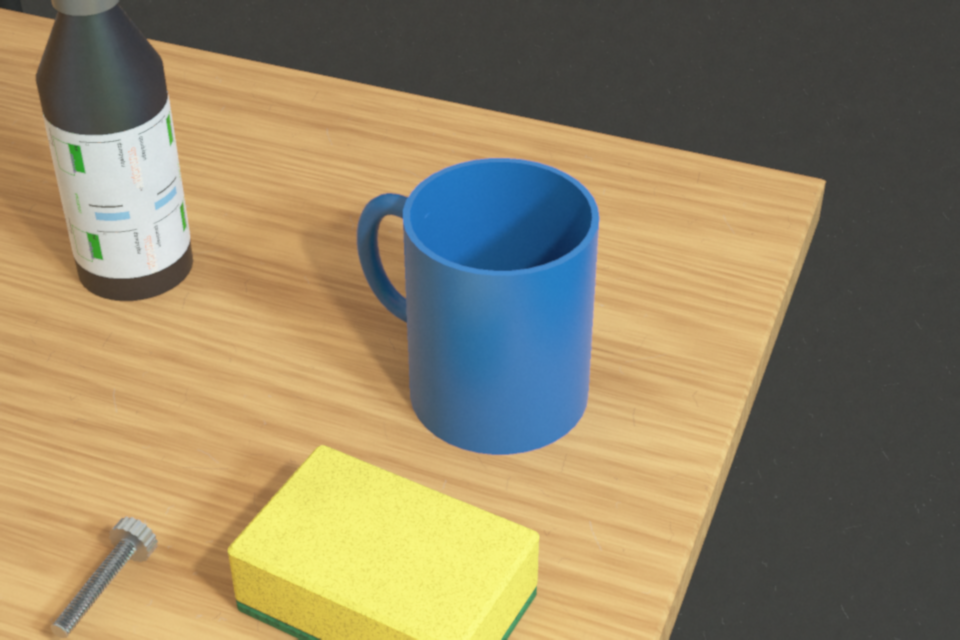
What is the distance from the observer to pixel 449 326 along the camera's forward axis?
64.5cm

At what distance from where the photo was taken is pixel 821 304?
6.115 feet

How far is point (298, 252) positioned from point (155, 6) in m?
1.730

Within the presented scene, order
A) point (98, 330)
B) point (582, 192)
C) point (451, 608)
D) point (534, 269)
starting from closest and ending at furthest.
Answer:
point (451, 608), point (534, 269), point (582, 192), point (98, 330)

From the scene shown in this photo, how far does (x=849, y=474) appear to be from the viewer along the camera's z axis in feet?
5.412

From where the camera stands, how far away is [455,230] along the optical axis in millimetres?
698

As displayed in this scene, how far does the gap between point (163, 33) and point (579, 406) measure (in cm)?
180.0

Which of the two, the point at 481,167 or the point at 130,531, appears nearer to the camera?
the point at 130,531

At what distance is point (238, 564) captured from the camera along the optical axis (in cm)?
59.7

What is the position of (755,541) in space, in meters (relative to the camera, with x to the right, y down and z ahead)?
(0.281, 0.226, 1.578)

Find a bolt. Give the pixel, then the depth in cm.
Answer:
(127, 547), 62.9 cm

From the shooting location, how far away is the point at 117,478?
0.675 meters

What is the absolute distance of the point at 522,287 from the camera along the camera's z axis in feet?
2.050

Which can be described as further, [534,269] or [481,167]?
[481,167]

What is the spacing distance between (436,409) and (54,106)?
221 mm

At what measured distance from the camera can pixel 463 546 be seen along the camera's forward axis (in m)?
0.596

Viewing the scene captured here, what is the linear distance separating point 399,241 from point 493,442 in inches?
6.38

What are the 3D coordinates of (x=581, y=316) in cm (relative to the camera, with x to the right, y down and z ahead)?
(4.3, -0.1, 65.7)
